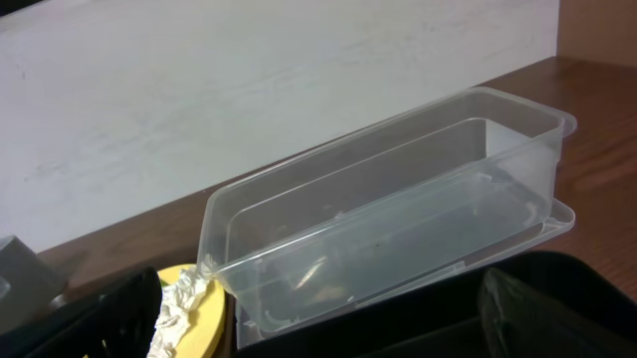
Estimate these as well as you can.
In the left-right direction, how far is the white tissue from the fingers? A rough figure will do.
144mm left.
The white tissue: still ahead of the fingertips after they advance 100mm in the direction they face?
Yep.
